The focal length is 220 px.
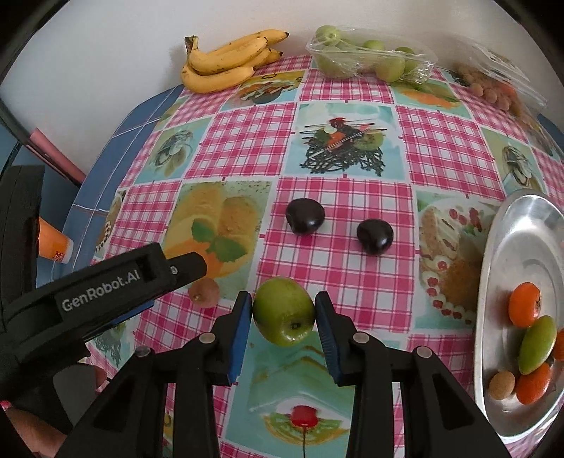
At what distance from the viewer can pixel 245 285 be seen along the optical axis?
16.7 cm

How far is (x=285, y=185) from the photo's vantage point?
0.629ft

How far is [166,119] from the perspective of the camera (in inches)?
12.77

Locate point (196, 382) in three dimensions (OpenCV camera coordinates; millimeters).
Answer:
(-24, 40, 49)

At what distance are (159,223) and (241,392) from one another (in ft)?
0.644

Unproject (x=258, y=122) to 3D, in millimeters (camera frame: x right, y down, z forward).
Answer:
(-28, -146, 236)

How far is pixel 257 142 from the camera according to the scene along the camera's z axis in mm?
223

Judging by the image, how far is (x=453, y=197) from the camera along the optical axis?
0.144 meters

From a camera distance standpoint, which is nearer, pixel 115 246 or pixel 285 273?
pixel 285 273

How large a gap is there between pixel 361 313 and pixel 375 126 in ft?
0.616

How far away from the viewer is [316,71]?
0.265m

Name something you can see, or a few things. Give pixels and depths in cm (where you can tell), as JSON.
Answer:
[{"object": "green fruit", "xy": [283, 315], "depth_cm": 10.3}, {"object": "metal tray", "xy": [521, 246]}]

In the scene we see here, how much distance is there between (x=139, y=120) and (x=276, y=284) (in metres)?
0.552

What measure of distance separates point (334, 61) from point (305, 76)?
72 mm

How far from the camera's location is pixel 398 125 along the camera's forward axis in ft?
0.606

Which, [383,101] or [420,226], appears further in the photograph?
[383,101]

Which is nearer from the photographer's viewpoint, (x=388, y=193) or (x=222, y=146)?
(x=388, y=193)

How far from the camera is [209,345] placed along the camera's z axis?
0.223 feet
